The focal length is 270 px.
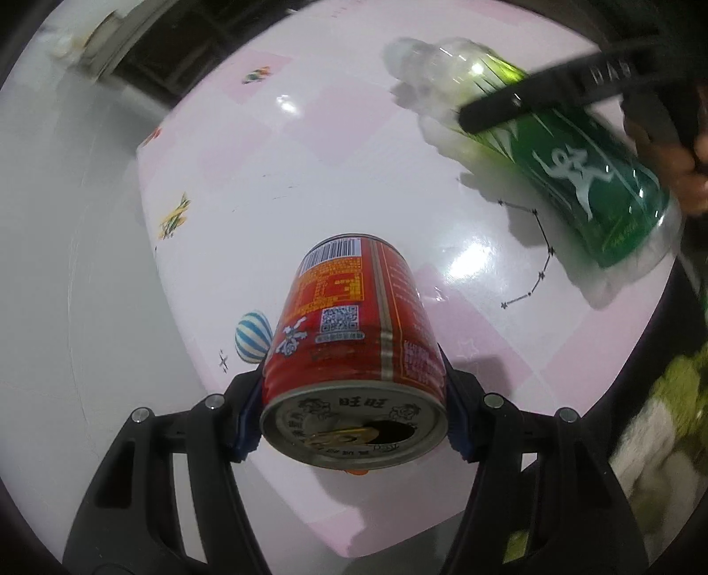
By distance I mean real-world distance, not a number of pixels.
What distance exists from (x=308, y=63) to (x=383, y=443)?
375 mm

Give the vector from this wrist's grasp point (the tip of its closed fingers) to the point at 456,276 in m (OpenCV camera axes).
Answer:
(0.064, -0.038, 0.034)

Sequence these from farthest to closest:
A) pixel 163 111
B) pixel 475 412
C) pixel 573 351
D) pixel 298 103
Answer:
pixel 163 111 → pixel 298 103 → pixel 573 351 → pixel 475 412

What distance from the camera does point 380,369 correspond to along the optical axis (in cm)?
7.3

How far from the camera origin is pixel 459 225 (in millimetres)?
168

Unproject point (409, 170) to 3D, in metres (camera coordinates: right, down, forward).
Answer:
(0.039, -0.081, 0.186)

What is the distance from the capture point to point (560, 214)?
0.143 meters

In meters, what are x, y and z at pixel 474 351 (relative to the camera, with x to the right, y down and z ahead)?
(0.073, 0.044, 0.154)

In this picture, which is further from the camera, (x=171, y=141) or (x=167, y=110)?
(x=167, y=110)

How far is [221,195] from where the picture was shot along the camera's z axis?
0.253 metres

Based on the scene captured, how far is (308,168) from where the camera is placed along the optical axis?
218 mm

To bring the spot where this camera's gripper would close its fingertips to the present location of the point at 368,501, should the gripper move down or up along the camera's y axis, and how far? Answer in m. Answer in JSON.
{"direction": "down", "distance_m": 0.134}

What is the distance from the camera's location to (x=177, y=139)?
0.328 metres

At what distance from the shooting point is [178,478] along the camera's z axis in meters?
0.157

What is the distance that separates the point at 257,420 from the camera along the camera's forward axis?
3.10 inches

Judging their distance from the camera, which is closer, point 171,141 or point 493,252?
point 493,252

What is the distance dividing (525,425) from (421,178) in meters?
0.167

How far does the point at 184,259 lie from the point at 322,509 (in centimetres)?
28.6

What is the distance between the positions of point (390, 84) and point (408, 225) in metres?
0.149

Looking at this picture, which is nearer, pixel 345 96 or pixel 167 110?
pixel 345 96

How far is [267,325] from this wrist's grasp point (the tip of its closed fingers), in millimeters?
103

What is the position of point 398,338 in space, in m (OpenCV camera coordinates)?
(0.013, 0.018, 0.083)

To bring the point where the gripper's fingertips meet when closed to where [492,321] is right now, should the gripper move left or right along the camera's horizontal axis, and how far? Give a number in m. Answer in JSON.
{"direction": "right", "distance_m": 0.085}

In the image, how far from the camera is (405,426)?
0.080 meters

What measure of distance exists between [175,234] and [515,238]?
13.59 inches

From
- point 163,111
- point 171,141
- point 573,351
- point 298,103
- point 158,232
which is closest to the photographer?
point 573,351

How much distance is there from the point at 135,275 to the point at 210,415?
1.101 feet
